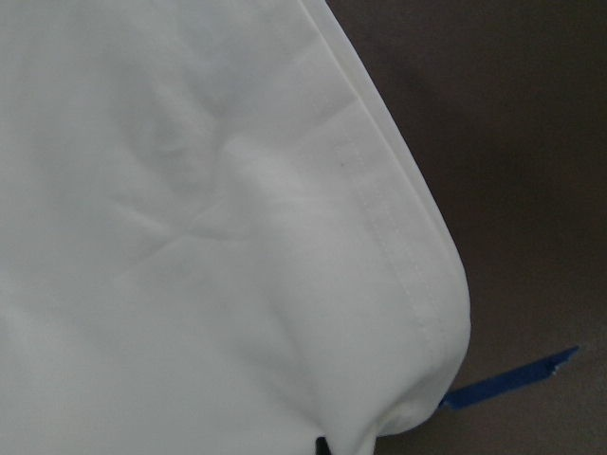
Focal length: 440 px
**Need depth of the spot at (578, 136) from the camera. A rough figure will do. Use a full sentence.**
From the viewpoint of this photo, the spot at (578, 136) is 213 mm away.

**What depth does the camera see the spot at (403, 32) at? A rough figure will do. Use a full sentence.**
Seen from the camera, the spot at (403, 32) lies at a depth of 221 mm.

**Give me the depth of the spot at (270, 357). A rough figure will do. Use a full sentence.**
The estimated depth of the spot at (270, 357) from the camera is 211 mm.

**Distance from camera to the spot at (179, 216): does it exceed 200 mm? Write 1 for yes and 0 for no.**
1

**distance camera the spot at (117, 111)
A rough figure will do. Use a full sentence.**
Looking through the camera, the spot at (117, 111) is about 245 mm away.

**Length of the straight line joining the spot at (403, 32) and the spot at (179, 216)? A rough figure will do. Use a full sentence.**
The spot at (403, 32) and the spot at (179, 216) are 150 mm apart.

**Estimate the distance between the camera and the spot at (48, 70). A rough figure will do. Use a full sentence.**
The spot at (48, 70) lies at roughly 255 mm from the camera.

